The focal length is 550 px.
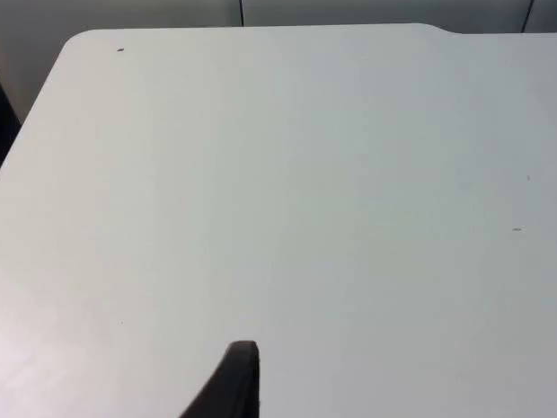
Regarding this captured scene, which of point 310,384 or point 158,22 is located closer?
point 310,384

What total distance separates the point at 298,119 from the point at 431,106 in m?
0.155

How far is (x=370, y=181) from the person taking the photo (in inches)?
22.17

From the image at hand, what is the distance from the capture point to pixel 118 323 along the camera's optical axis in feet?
1.513

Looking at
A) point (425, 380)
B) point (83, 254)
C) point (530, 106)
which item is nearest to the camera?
point (425, 380)

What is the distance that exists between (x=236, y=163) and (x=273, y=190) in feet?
0.189

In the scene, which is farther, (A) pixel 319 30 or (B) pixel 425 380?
(A) pixel 319 30

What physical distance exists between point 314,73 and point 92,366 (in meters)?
0.438

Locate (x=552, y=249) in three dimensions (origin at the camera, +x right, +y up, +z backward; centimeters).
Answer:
(24.6, -3.6, -49.4)

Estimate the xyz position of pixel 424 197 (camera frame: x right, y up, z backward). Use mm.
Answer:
(144, 12, -544)

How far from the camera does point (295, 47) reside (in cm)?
74.0

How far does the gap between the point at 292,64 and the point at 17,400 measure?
492 millimetres

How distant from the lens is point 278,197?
55.3 cm

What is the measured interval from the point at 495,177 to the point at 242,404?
52.8 cm

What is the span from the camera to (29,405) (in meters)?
0.416

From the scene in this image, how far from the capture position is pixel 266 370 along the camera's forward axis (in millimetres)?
426

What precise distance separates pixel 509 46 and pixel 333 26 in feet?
0.762

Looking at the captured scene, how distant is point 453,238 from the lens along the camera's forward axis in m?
0.507

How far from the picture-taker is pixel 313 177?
570 millimetres

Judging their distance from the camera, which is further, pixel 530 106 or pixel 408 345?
pixel 530 106

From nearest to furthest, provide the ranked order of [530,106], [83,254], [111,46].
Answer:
[83,254]
[530,106]
[111,46]

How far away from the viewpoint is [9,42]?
34.83 inches

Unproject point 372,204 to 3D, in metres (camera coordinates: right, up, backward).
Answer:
(0.092, 0.004, -0.541)
